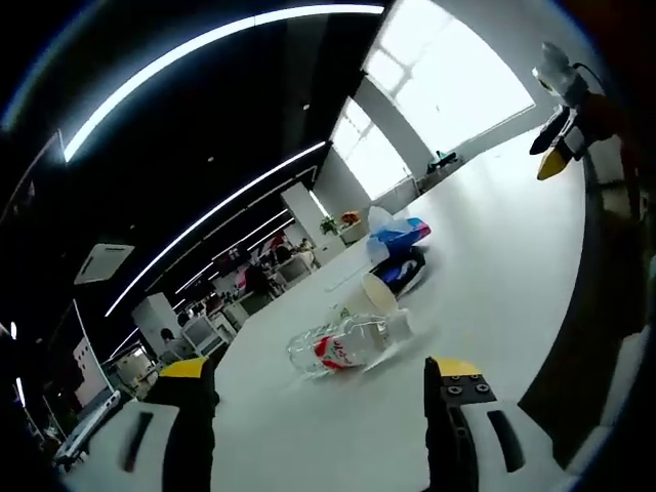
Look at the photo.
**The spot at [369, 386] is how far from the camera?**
196 mm

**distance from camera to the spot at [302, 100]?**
2646 mm

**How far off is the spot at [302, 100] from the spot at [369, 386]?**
3566 mm

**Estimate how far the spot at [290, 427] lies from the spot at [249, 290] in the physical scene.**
2371 mm

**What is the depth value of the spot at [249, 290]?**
2403 mm

